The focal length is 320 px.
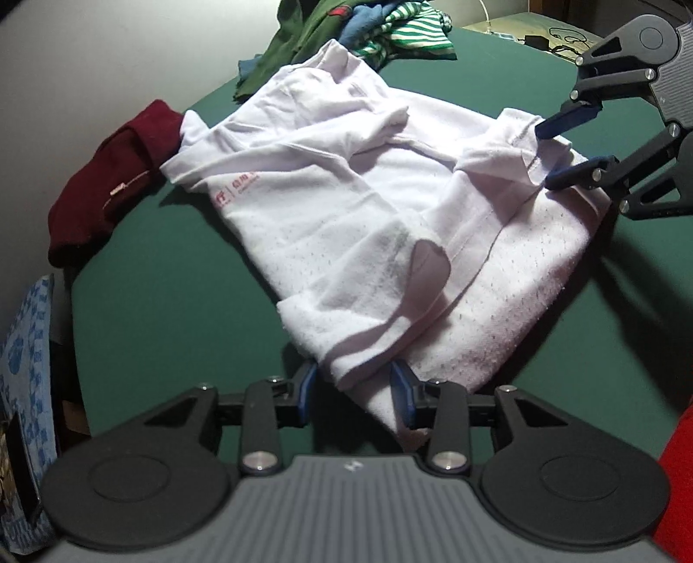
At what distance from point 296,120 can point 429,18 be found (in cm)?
31.5

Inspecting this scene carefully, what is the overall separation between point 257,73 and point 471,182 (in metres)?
0.44

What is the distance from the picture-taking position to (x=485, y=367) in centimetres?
14.9

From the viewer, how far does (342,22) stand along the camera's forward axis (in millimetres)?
317

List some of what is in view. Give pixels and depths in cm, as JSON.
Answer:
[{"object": "white shirt", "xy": [346, 208], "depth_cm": 24.1}, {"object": "green counter", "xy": [173, 282], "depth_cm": 26.3}, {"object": "dark red garment", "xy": [100, 190], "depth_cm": 32.3}]

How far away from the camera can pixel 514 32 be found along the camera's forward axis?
0.66 metres

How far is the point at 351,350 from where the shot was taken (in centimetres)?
14.8

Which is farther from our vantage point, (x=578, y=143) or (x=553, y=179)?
(x=578, y=143)

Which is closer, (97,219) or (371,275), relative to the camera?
(371,275)

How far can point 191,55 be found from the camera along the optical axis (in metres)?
0.42

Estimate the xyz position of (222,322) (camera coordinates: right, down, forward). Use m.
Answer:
(-0.100, 0.026, 0.229)

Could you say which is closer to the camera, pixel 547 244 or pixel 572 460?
pixel 572 460

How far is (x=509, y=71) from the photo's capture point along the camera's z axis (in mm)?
329

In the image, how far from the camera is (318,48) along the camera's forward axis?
0.34 m

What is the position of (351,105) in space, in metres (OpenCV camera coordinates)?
(-0.005, -0.191, 0.299)

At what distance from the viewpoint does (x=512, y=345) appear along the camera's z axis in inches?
5.99

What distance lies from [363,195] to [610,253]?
0.646 feet

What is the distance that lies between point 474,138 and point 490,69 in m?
0.20
